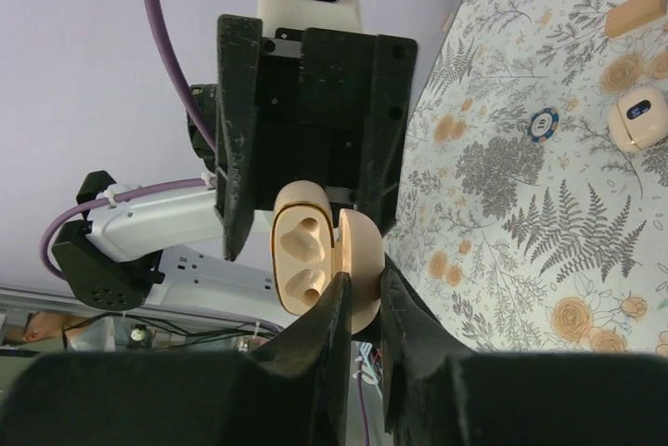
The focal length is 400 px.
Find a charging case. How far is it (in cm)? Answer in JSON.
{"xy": [641, 113], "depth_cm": 33.1}
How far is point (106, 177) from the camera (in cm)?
39.7
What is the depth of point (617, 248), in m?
0.344
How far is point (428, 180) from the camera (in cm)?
63.6
